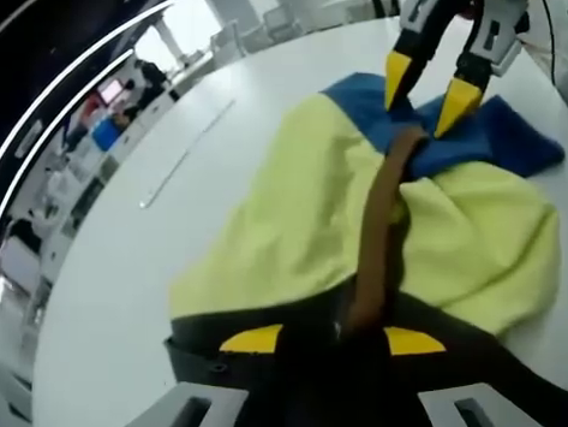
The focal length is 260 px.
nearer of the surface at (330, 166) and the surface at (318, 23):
The surface at (330, 166)
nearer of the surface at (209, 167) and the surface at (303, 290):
The surface at (303, 290)
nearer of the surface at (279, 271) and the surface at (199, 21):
The surface at (279, 271)
